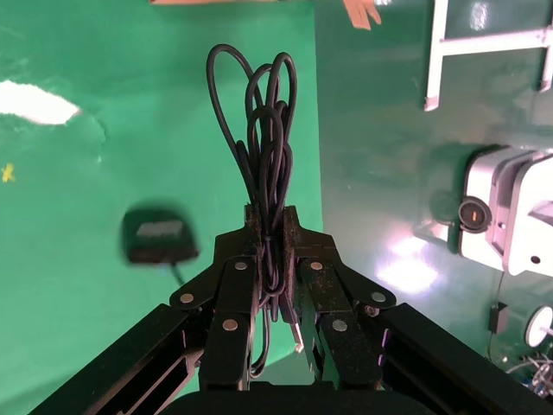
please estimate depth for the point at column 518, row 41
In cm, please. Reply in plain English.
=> The image puts the point at column 518, row 41 at a depth of 60.3 centimeters.
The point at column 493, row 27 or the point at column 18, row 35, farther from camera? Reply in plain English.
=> Seen from the camera, of the point at column 493, row 27 and the point at column 18, row 35 the further one is the point at column 493, row 27.
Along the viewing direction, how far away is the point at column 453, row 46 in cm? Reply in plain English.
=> From the viewpoint of this photo, the point at column 453, row 46 is 60.7 centimeters away.
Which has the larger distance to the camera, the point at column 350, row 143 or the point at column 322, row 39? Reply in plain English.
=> Of the point at column 350, row 143 and the point at column 322, row 39, the more distant from the viewpoint is the point at column 350, row 143.
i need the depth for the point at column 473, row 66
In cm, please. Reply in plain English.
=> From the lens, the point at column 473, row 66 is about 68.1 centimeters away.
